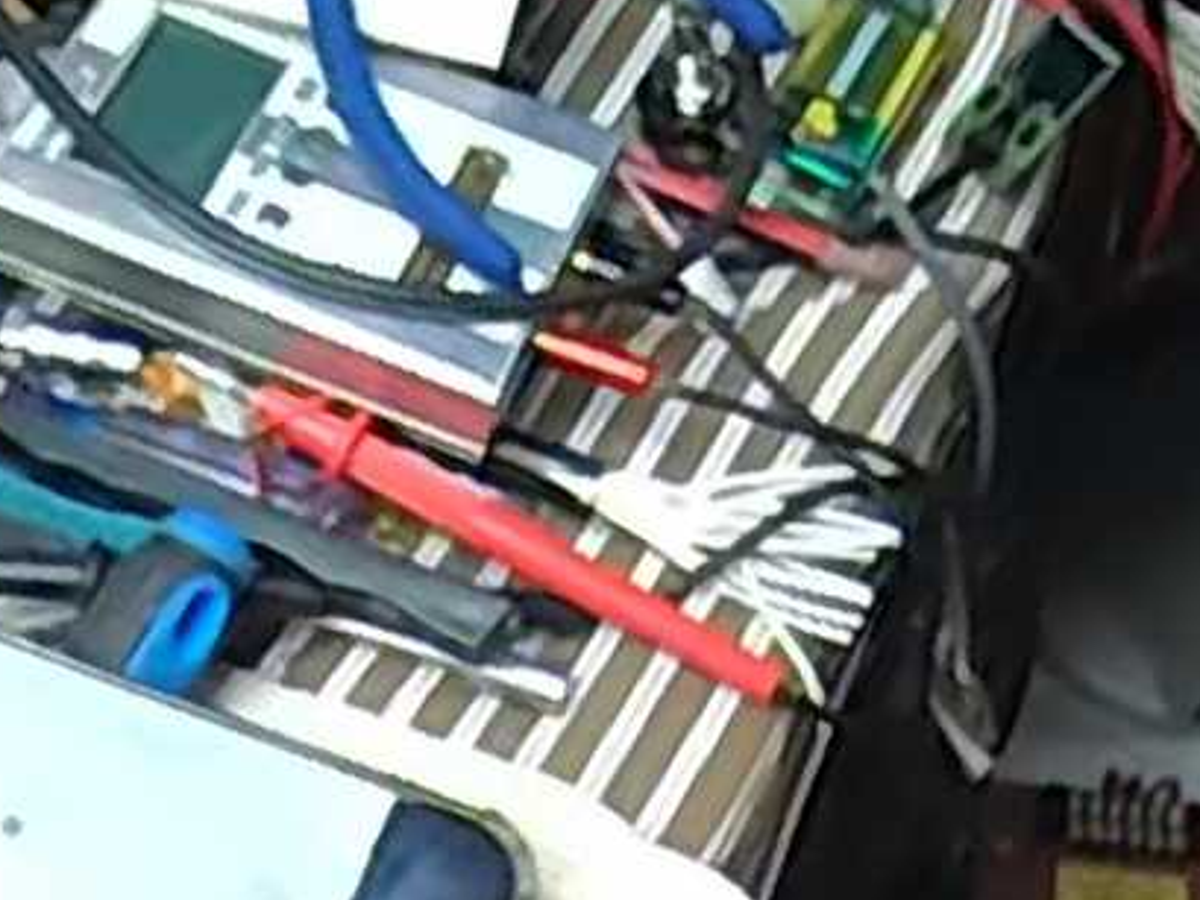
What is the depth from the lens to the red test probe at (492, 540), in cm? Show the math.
Edge pixels: (250, 392), (788, 695)
Real size parallel to the image plane ≈ 11.3 cm
Apparent size = √((788 - 250)² + (695 - 392)²) = 617 px
Focal length ≈ 2330 px
Distance = focal length × real size / apparent size = 2330 × 11.3 / 617 = 42.7 cm
